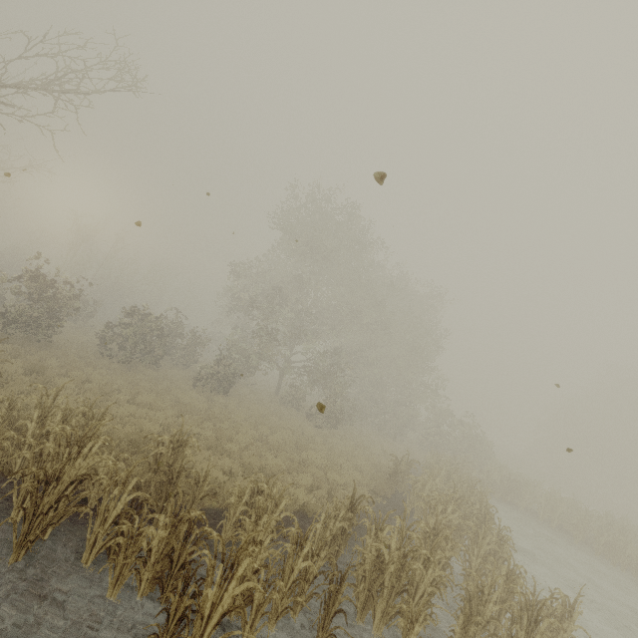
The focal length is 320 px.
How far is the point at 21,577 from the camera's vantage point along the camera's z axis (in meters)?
4.60

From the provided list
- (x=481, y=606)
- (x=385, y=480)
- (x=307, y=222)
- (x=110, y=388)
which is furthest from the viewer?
(x=307, y=222)

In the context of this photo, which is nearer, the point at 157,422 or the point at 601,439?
the point at 157,422

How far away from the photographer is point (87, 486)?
6.39 metres

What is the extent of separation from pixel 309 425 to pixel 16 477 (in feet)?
49.9

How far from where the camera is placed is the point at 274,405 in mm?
22266

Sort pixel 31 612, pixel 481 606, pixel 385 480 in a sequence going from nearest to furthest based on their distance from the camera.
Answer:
pixel 31 612 < pixel 481 606 < pixel 385 480

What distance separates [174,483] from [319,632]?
148 inches

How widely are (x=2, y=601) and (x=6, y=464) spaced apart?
131 inches

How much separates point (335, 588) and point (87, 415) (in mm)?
6296

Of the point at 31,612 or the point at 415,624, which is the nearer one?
the point at 31,612

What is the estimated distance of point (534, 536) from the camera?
16156mm

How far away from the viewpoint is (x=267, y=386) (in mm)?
30641

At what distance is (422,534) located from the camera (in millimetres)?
7859

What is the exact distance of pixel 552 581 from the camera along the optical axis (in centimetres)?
1152

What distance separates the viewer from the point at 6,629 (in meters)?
3.93

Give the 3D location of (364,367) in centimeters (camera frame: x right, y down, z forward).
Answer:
(395, 422, 2781)

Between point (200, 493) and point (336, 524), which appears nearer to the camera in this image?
point (200, 493)

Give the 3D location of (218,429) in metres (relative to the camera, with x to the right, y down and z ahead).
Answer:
(-3.75, 4.12, 11.94)
